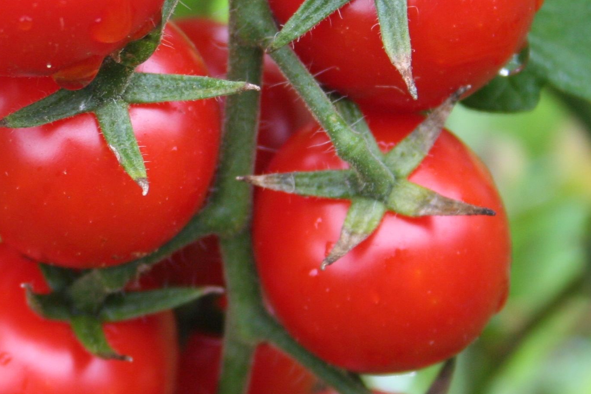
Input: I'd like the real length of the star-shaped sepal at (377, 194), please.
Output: Around 1.0 inches long.
